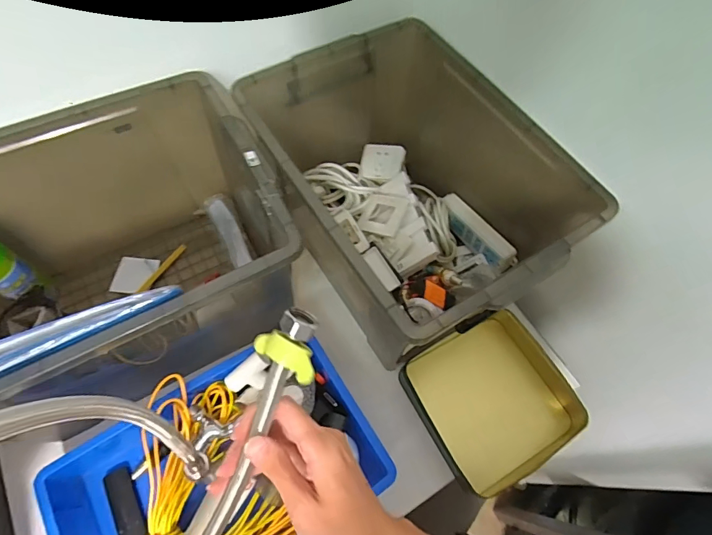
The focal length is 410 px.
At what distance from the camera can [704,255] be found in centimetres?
50.3

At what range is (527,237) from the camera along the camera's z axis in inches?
28.15

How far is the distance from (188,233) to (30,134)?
308mm

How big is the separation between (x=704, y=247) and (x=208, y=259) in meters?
0.79

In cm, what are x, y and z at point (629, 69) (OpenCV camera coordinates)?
(30.3, -21.9, 44.8)

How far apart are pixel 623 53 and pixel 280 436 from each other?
0.53m

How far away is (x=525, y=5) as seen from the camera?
0.61 meters

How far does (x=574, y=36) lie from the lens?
53.2 cm

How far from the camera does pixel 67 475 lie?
0.60 metres

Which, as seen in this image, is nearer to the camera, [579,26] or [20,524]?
[579,26]

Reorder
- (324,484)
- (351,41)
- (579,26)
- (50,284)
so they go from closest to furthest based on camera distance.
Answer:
(324,484) → (579,26) → (351,41) → (50,284)

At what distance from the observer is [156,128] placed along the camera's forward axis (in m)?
0.67

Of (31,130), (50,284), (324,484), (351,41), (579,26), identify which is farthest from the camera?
(50,284)

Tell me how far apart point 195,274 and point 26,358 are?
1.283 ft

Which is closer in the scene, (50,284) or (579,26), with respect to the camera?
(579,26)

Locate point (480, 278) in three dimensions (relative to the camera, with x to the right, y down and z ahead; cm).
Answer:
(22.0, 1.9, 71.0)

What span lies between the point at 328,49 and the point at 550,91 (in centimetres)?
35.3

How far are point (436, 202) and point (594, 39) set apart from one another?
0.34 metres

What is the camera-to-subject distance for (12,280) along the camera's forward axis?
656 mm

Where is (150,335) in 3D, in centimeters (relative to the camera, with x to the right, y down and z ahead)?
(-33.7, 11.2, 66.9)

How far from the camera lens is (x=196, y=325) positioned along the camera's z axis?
69.7cm

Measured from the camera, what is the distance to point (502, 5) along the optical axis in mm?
648
